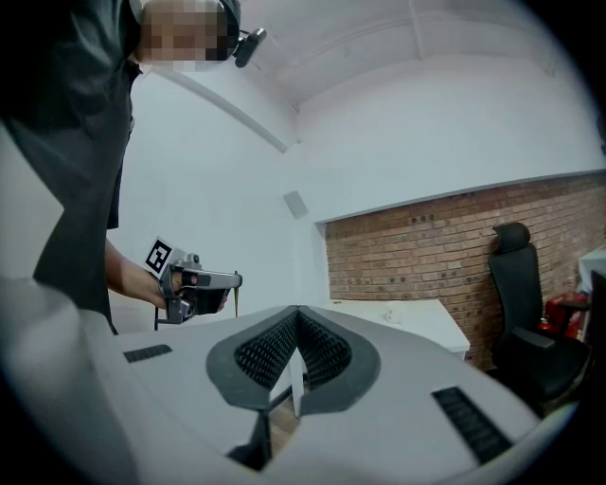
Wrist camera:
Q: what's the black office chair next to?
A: the black office chair is next to a white table, by the brick wall.
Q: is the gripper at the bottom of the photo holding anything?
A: hard to tell, there's something thin and pale between the jaws
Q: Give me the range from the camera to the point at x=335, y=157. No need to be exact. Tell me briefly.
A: Close to 115 centimeters.
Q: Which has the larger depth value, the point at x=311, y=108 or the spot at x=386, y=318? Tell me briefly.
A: The point at x=311, y=108 is deeper.
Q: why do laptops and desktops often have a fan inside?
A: the fan blows hot air away so the parts don't overheat.
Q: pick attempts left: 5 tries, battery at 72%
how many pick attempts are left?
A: 5 tries
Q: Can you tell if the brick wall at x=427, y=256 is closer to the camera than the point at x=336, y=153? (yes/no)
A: Yes.
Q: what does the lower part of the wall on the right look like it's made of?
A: reddish-brown bricks
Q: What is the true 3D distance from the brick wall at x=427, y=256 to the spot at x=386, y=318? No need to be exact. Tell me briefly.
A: I'd say 56 centimeters.
